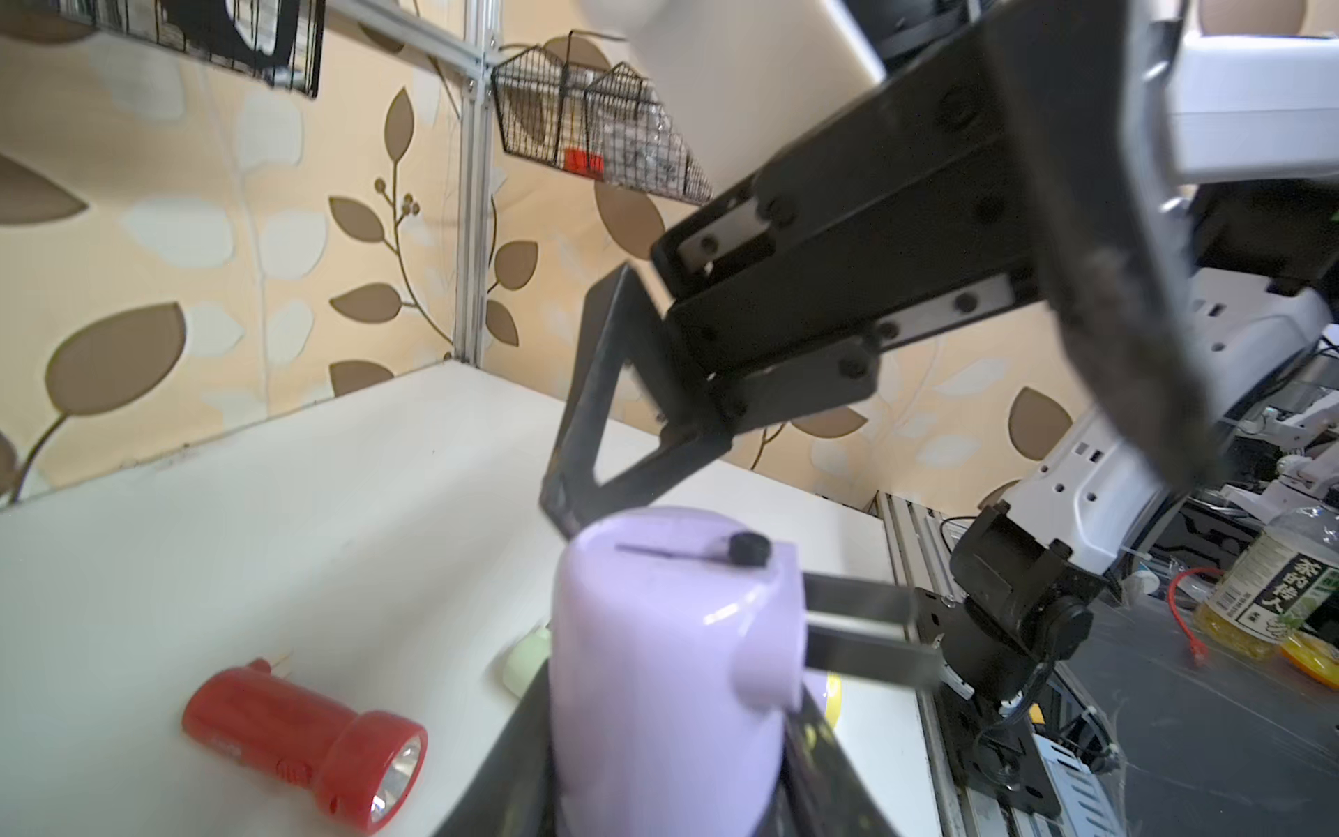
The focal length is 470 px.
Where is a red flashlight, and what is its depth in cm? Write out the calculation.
Location: (267, 722)
Endpoints: (202, 686), (410, 787)
Span in the image = sqrt((410 - 202)^2 + (787 - 686)^2) = 231 px
Actual span: about 12.4 cm
Depth = focal length * actual span / span in the image = 470 * 12.4 / 231 = 25.2 cm
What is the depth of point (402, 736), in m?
0.25
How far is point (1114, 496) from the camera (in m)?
0.32
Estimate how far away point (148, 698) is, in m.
0.27
